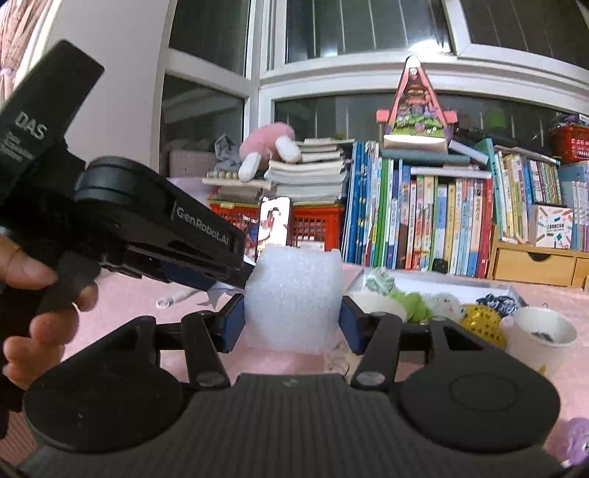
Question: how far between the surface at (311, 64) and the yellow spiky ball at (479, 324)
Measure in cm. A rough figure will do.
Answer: about 87 cm

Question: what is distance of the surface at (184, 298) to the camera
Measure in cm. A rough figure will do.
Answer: about 42 cm

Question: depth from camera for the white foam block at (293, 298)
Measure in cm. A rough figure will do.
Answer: about 13 cm

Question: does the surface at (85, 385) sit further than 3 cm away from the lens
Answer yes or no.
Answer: yes

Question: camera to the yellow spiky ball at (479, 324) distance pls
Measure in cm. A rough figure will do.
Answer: about 26 cm

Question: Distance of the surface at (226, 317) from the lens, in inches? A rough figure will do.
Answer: about 4 in

